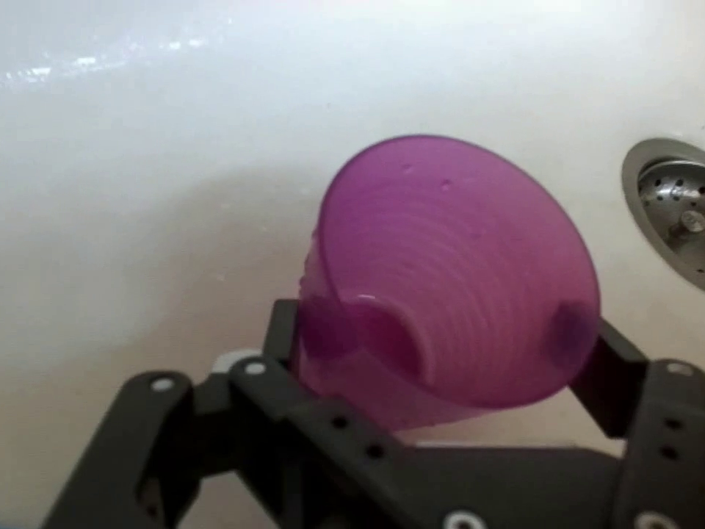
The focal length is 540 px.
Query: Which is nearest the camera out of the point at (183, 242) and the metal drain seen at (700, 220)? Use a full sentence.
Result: Between the point at (183, 242) and the metal drain seen at (700, 220), the one more in the foreground is the point at (183, 242).
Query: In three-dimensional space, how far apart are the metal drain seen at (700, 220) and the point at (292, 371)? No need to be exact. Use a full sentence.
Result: From the metal drain seen at (700, 220) to the point at (292, 371) it is 30 centimetres.
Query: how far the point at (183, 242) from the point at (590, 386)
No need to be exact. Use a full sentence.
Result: The distance of the point at (183, 242) from the point at (590, 386) is about 15 centimetres.
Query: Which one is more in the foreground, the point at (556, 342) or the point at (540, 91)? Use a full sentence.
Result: Of the point at (556, 342) and the point at (540, 91), nearest the camera position is the point at (556, 342).
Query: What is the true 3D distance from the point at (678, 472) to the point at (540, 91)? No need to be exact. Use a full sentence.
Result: The point at (678, 472) and the point at (540, 91) sit about 28 centimetres from each other.
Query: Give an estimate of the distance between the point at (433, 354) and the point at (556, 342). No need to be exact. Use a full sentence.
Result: Between the point at (433, 354) and the point at (556, 342), the distance is 5 centimetres.
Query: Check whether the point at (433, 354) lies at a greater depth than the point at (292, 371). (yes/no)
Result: Yes
